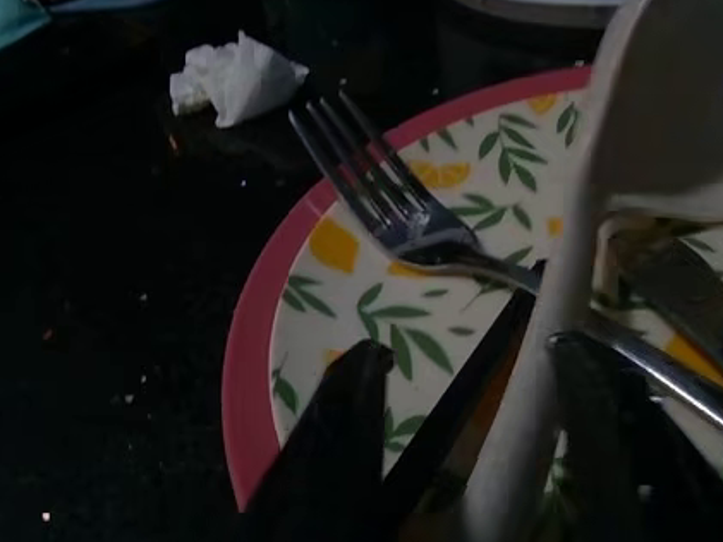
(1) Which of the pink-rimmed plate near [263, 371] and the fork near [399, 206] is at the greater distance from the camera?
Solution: the fork
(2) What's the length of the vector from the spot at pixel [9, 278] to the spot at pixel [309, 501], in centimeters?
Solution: 21.0 cm
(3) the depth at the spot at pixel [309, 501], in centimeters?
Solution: 7.5 cm
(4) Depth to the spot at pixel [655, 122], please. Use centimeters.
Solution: 16.1 cm
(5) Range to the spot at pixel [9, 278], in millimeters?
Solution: 248 mm
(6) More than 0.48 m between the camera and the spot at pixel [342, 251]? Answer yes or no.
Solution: no
